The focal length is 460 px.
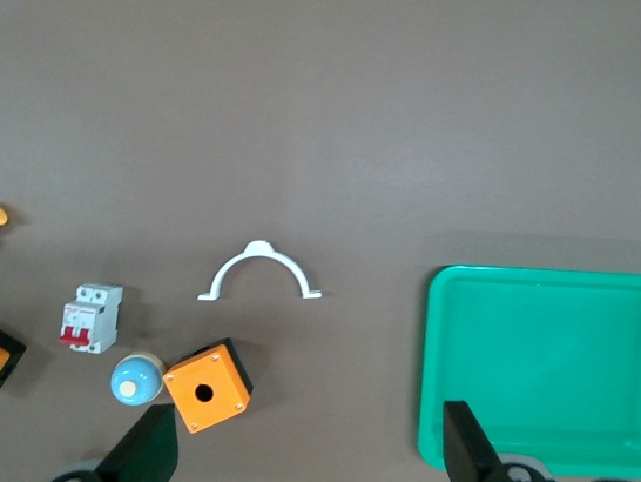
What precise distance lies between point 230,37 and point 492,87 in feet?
1.089

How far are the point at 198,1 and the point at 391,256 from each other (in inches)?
15.58

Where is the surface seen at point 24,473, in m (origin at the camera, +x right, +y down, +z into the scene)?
(-0.392, 0.307, 0.611)

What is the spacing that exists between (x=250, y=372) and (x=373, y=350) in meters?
0.163

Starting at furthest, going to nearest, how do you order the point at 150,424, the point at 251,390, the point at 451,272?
the point at 251,390 > the point at 451,272 > the point at 150,424

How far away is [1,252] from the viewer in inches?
23.27

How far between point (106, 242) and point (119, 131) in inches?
5.57

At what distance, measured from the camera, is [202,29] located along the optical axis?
0.566m

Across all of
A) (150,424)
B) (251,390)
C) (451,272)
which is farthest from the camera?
(251,390)

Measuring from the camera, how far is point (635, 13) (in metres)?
0.550

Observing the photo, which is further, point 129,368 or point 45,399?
point 45,399

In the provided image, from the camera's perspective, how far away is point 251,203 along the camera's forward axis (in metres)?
0.579

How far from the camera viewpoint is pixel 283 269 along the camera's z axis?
0.583m

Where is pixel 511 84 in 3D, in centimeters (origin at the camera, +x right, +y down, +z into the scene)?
(24.0, -19.7, 56.0)

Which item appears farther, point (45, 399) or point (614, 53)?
point (45, 399)

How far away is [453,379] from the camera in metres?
0.585

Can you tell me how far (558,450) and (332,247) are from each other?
1.317ft

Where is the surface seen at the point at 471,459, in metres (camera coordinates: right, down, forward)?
(0.039, 0.056, 0.113)

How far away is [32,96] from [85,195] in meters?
0.137

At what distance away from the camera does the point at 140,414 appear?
60.1 cm

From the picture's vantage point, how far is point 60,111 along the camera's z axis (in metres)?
0.577

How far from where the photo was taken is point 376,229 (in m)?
0.577
